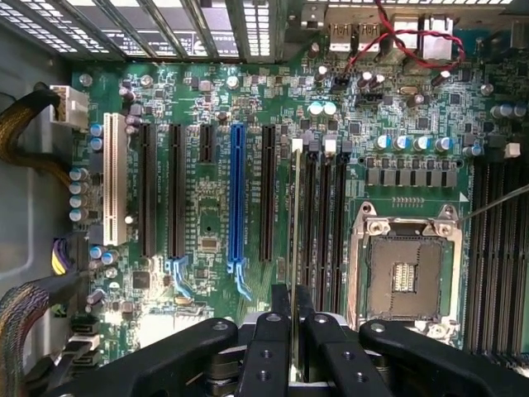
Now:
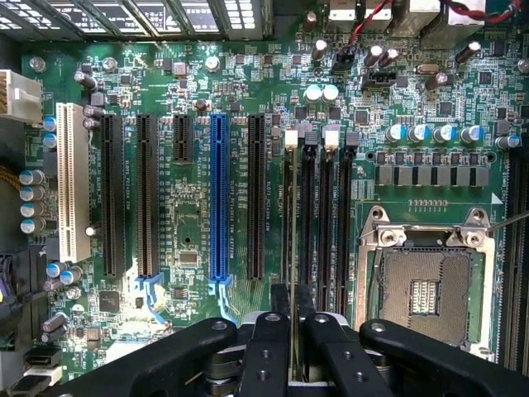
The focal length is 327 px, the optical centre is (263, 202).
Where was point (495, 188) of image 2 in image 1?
[462, 189]
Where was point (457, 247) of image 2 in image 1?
[431, 236]
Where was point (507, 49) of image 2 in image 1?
[472, 76]
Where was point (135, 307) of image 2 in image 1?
[163, 285]
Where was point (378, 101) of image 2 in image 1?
[368, 116]
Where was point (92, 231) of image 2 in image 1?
[130, 220]
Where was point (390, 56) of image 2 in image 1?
[378, 80]
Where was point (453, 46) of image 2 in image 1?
[429, 72]
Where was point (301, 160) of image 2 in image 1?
[305, 163]
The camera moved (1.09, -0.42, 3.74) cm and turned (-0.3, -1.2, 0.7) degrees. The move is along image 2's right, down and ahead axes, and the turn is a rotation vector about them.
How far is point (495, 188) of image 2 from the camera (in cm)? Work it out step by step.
Same point in image 1: (462, 189)
Lens distortion: small
With the camera's turn undone = (462, 189) rotated by (0.3, 1.2, -0.7) degrees = (471, 185)
Parallax in x = 471 - 495 = -24 px
Pixels from centre = 471 - 263 = 208 px
Depth = (focal length * move right - pixels from centre * move ahead) / parallax = (327 * 1.09 - 208 * 3.74) / (-24) = (356.43 - 777.92) / (-24) = -421.49 / (-24) = 17.6 cm
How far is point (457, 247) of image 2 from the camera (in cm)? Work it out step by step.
Same point in image 1: (431, 236)
Lens distortion: small
With the camera's turn undone = (431, 236) rotated by (0.3, 1.2, -0.7) degrees = (440, 233)
Parallax in x = 440 - 457 = -17 px
Pixels from centre = 440 - 263 = 177 px
Depth = (focal length * move right - pixels from centre * move ahead) / parallax = (327 * 1.09 - 177 * 3.74) / (-17) = (356.43 - 661.98) / (-17) = -305.55 / (-17) = 18.0 cm
